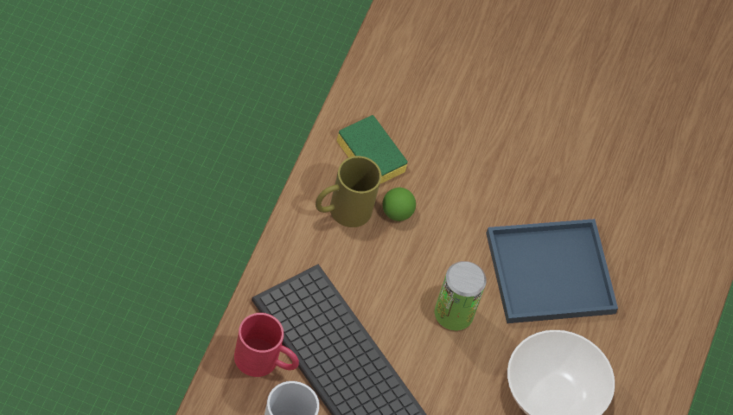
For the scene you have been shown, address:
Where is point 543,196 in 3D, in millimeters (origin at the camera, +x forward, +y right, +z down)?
(4076, 303, -18)

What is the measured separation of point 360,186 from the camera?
13.140 ft

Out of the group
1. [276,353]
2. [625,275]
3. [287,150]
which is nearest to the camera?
[276,353]

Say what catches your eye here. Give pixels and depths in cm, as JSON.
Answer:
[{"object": "bowl", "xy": [560, 375], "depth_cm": 389.0}]

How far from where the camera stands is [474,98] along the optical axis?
4.165 meters

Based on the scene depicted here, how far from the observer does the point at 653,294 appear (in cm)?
400.2

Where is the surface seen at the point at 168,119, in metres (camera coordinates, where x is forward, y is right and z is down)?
(5.150, -0.427, -0.190)

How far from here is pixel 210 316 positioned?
4907 millimetres

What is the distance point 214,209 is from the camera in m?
5.045

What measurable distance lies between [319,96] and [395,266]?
52.38 inches

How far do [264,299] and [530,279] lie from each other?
45.3cm

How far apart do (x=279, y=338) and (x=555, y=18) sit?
877mm

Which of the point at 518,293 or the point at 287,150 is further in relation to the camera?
the point at 287,150

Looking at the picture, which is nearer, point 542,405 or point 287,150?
point 542,405

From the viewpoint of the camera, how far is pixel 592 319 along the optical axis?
396.0cm

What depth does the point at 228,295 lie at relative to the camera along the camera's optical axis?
4940 mm

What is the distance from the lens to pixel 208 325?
4896 millimetres

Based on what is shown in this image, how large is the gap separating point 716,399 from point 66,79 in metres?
1.550
